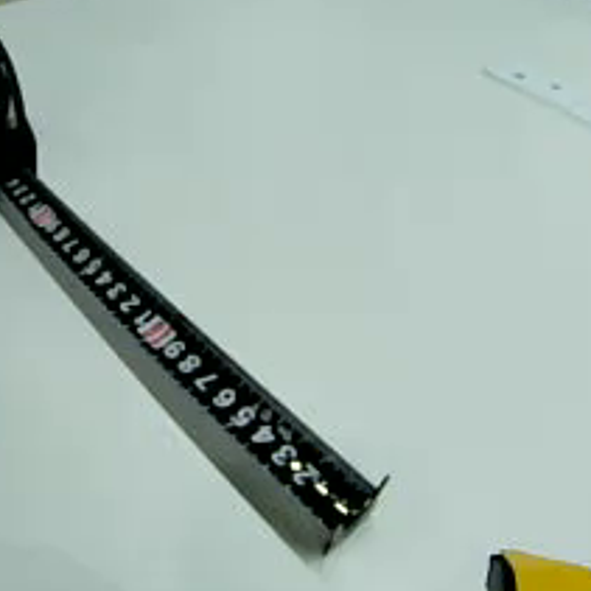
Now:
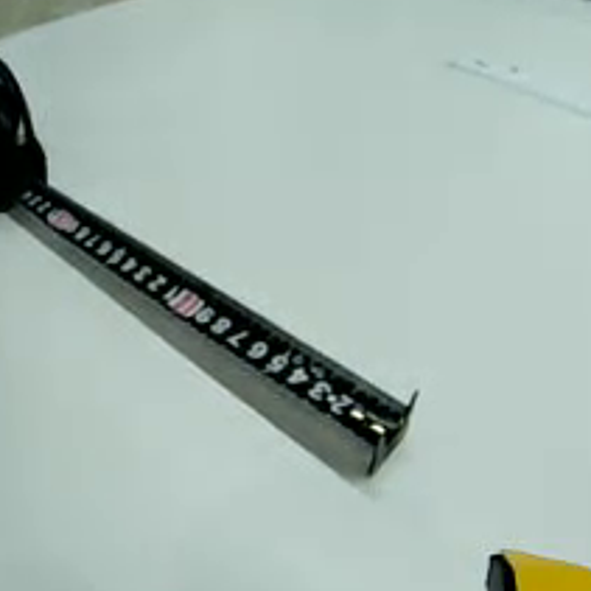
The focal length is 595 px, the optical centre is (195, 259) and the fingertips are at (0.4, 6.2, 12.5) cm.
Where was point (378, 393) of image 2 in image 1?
[346, 468]
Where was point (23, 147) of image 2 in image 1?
[14, 130]
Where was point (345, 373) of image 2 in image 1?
[315, 440]
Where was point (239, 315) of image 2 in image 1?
[210, 354]
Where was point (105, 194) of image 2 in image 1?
[95, 184]
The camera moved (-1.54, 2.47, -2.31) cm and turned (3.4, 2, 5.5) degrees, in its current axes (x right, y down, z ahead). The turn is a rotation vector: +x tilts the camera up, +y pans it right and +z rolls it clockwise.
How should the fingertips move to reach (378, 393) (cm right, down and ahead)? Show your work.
In image 1: (346, 468)
Lens distortion: significant, but it mostly cancels in the depth
With the camera's turn undone = (346, 468) rotated by (-3.4, -2, -5.5) degrees = (348, 492)
Parallax in y = 492 - 393 = 99 px
Pixels from centre = 492 - 259 = 233 px
Depth = (focal length * move down - pixels from centre * move ahead) / parallax = (595 * 2.47 - 233 * (-2.31)) / 99 = (1469.65 - (-538.23)) / 99 = 2007.88 / 99 = 20.3 cm
Right of the camera: about 6.6 cm
Down from the camera: about 4.8 cm
Offset = (right, down, depth) - fingertips = (6.6, 4.8, 20.3) - (0.4, 6.2, 12.5) = (6.2, -1.4, 7.8) cm
Between the fingers? no
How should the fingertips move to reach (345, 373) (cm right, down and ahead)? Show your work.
In image 1: (315, 440)
Lens distortion: small
With the camera's turn undone = (315, 440) rotated by (-3.4, -2, -5.5) degrees = (314, 466)
Parallax in y = 466 - 373 = 93 px
Pixels from centre = 466 - 259 = 207 px
Depth = (focal length * move down - pixels from centre * move ahead) / parallax = (595 * 2.47 - 207 * (-2.31)) / 93 = (1469.65 - (-478.17)) / 93 = 1947.82 / 93 = 20.9 cm
Right of the camera: about 5.5 cm
Down from the camera: about 4.2 cm
Offset = (right, down, depth) - fingertips = (5.5, 4.2, 20.9) - (0.4, 6.2, 12.5) = (5.1, -2.0, 8.4) cm
Between the fingers? no
